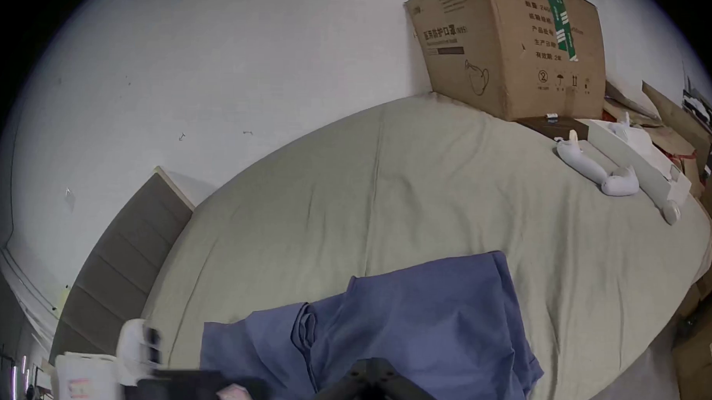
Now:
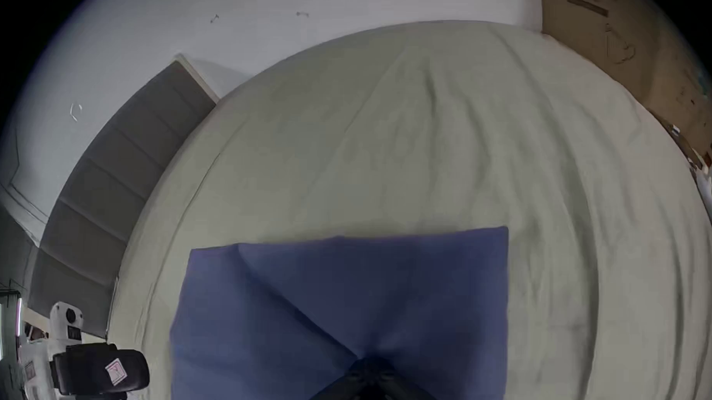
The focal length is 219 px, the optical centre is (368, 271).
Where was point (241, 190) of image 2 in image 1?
[223, 287]
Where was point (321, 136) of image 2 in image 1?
[259, 253]
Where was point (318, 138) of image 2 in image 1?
[257, 255]
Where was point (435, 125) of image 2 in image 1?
[305, 238]
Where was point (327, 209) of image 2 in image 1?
[260, 291]
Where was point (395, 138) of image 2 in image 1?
[287, 251]
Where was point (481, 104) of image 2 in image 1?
[330, 215]
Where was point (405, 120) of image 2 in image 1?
[293, 238]
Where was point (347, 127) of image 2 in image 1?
[270, 247]
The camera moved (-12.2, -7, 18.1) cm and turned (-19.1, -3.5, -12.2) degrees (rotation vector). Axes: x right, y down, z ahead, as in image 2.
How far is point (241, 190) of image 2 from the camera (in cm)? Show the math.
Same point in image 1: (223, 287)
Lens distortion: too large to triangulate
Depth ≈ 21.1 cm
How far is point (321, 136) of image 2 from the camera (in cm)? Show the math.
Same point in image 1: (259, 253)
Lens distortion: too large to triangulate
Depth ≈ 19.9 cm
